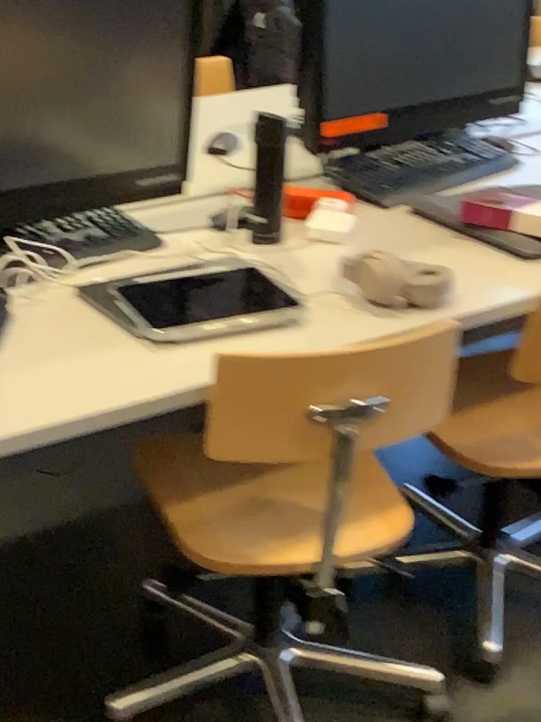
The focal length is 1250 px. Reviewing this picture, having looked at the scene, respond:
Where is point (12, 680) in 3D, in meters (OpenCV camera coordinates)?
(-0.46, 0.57, 2.18)

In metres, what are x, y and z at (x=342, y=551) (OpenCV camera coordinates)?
(0.11, 0.31, 2.01)

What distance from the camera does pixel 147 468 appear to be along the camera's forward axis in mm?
2066

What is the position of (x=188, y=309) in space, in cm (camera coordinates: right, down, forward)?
(-12, -8, 185)

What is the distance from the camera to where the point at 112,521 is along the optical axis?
2.63 m

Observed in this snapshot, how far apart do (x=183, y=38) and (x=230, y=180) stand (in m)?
0.37

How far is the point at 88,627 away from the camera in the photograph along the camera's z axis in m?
2.32

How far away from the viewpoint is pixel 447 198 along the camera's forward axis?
8.22 ft

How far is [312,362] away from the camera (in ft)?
5.48

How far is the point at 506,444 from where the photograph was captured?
2233 mm

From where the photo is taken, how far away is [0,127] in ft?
6.44

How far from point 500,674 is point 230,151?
1.13 metres

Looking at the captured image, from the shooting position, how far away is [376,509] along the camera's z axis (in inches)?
81.8

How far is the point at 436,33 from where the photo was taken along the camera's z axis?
2544mm
